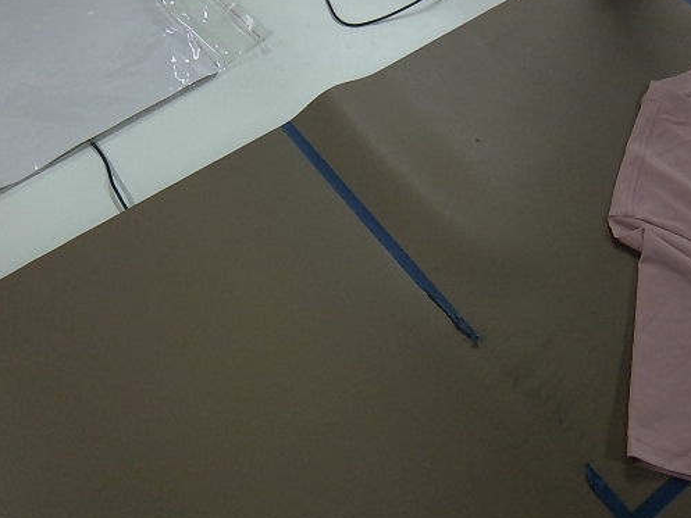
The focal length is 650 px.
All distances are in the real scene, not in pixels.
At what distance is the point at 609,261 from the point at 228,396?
0.29 meters

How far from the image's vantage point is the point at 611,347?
1.468ft

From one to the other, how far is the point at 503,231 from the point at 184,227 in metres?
0.25

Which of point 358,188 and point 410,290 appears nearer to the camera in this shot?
point 410,290

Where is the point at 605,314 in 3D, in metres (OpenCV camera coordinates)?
(0.187, 0.040, 0.460)

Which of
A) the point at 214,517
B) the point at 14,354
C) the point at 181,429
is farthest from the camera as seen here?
the point at 14,354

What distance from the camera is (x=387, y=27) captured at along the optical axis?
0.77 m

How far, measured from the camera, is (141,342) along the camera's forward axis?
0.47m

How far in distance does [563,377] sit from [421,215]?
0.16 meters

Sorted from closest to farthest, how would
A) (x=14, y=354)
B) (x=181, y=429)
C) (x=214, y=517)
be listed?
(x=214, y=517) → (x=181, y=429) → (x=14, y=354)

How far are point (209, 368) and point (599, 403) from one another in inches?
10.57

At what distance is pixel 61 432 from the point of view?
0.44 metres

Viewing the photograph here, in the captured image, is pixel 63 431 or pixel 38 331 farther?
pixel 38 331

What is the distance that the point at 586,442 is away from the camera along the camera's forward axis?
0.42m

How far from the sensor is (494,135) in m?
0.55

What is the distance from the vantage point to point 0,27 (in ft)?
2.58

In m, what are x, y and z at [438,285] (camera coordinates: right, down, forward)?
(0.069, 0.020, 0.479)

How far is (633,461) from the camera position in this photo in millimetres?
409

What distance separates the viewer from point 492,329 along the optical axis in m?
0.46

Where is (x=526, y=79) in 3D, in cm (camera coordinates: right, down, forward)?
(16.2, -16.1, 57.3)

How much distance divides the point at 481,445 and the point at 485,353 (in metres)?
0.06

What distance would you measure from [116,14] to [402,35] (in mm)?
348
